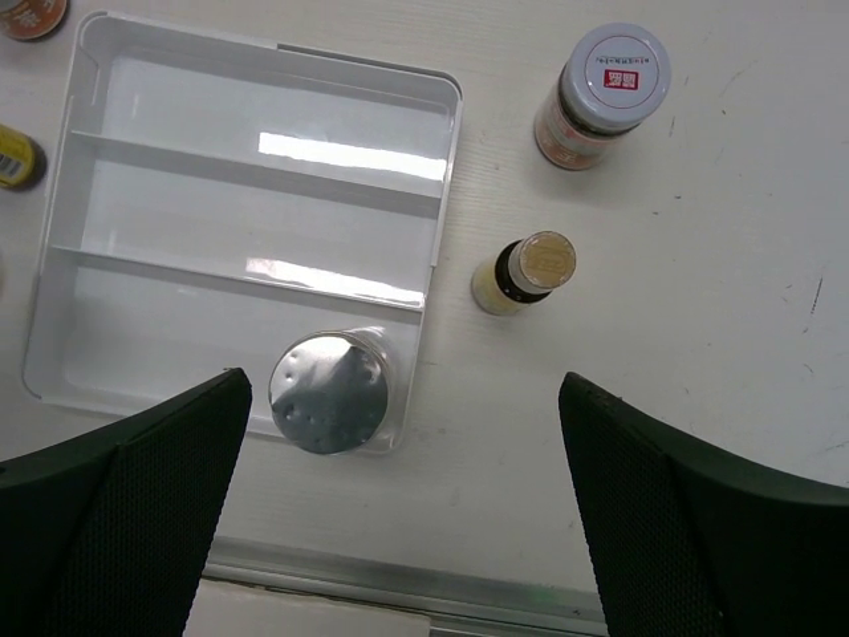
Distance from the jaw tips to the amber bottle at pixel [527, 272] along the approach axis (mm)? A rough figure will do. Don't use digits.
ninety-five millimetres
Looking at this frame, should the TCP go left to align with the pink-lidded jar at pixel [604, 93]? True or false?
false
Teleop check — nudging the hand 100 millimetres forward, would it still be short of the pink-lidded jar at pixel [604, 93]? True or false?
true
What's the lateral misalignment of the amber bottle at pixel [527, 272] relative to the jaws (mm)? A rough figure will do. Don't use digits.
right fifty-four millimetres
